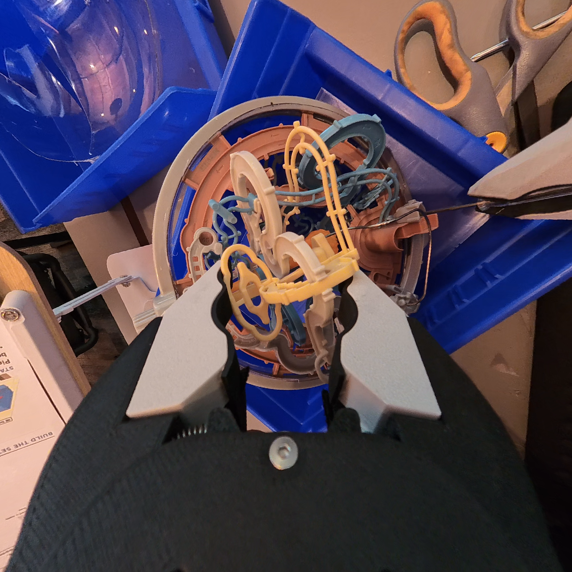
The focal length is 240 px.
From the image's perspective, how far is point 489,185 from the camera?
0.135m

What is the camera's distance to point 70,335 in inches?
43.77

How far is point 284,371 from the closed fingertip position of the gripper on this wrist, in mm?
83

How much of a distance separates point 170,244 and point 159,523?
0.451 ft

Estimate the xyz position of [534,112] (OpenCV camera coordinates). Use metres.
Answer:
(0.178, -0.124, 0.172)

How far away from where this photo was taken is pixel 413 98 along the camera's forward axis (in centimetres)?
15.4

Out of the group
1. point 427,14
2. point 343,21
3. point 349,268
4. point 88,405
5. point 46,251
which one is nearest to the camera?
point 88,405

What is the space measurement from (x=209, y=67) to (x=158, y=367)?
0.233 m

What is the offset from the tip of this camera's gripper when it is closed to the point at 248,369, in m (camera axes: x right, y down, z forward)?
(-0.026, 0.073, 0.015)

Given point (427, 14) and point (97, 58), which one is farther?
point (97, 58)

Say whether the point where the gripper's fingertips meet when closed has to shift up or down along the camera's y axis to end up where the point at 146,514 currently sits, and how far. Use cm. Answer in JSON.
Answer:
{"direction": "down", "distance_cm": 5.5}

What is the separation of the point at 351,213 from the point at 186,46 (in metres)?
0.231

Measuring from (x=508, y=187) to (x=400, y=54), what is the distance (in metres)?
0.135

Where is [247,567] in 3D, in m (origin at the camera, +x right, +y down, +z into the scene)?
(-0.006, 0.043, 0.036)

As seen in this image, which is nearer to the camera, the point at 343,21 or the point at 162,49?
the point at 343,21

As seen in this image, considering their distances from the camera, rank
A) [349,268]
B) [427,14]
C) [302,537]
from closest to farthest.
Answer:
[302,537] < [349,268] < [427,14]

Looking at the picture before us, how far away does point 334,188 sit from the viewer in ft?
0.382

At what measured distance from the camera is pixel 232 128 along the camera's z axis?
0.508 ft

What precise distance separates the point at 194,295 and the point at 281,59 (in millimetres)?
167

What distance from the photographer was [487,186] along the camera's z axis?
0.446 ft

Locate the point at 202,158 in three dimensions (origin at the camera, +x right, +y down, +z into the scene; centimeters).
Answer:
(-5.3, -8.1, 15.2)

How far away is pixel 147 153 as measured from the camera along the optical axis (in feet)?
0.764

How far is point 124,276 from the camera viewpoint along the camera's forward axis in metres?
0.373

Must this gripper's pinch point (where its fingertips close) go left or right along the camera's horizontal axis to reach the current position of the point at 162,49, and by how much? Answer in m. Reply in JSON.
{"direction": "left", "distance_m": 0.124}

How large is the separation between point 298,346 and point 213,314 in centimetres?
8.3

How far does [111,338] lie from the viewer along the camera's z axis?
1.980 meters
